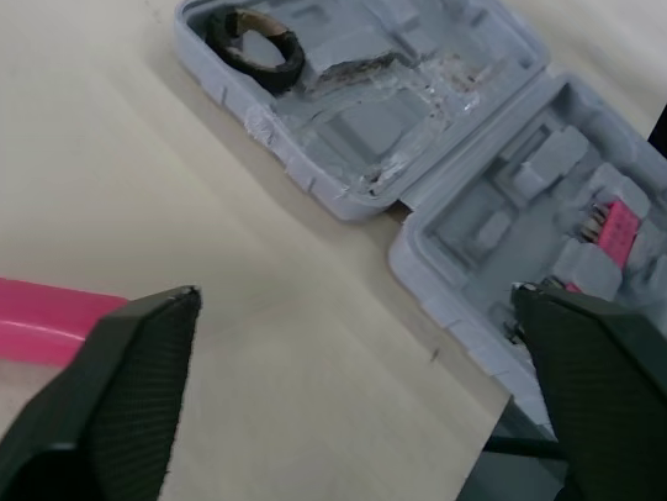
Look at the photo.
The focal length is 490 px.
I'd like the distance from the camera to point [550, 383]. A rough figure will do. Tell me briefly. The camera is 4 inches from point [550, 383].
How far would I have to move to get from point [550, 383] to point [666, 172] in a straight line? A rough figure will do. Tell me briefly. Around 10 inches.
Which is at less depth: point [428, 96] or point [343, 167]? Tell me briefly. The nearer one is point [343, 167].
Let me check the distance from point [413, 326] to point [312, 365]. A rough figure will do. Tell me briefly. I'd say 2 inches.
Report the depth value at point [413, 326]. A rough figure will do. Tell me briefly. 7 inches, roughly.
